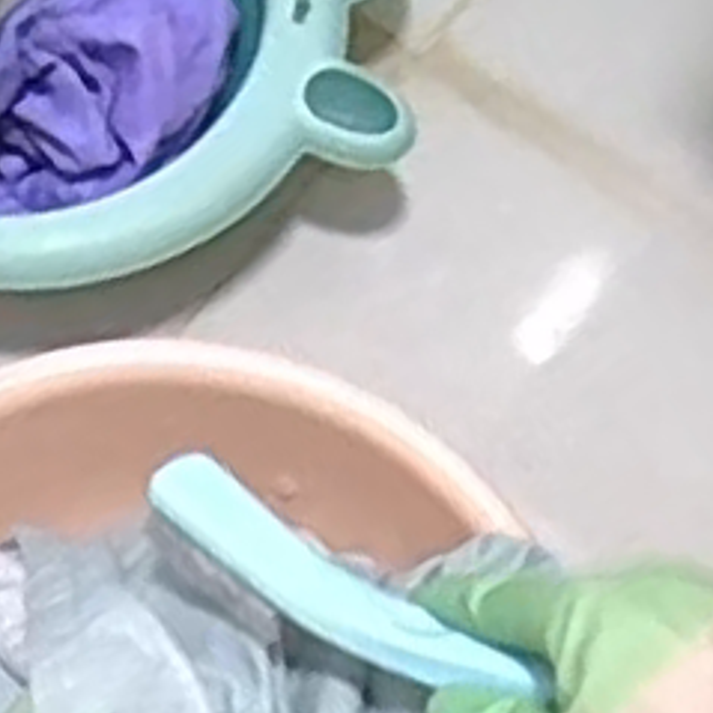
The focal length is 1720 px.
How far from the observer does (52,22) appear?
78.8 centimetres

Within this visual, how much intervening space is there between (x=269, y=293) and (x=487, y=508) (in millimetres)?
228

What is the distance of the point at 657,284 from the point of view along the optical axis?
0.889 metres

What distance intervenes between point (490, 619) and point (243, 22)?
0.419 m

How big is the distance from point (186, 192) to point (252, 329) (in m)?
0.115

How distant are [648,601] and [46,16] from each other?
44.4 centimetres

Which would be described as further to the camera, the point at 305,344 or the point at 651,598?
the point at 305,344

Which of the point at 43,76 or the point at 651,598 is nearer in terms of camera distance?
the point at 651,598

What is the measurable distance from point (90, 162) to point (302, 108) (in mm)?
103

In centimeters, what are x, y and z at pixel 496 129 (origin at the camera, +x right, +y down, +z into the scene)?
(7.2, -11.7, 92.5)

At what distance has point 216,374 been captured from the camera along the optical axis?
2.326 ft

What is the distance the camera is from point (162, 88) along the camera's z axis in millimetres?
798

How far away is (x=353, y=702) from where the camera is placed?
1.892 ft

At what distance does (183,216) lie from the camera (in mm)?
797

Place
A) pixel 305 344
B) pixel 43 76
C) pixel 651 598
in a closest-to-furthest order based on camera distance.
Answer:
pixel 651 598, pixel 43 76, pixel 305 344

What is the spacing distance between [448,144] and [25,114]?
0.224m

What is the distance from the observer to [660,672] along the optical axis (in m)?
0.455

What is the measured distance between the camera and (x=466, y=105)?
3.053ft

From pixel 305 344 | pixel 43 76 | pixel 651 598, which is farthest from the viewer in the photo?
pixel 305 344

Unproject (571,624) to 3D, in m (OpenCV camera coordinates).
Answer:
(0.059, 0.074, 0.479)

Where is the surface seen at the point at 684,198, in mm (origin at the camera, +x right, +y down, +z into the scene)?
(164, -78, 899)

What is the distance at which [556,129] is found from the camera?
92.0 centimetres
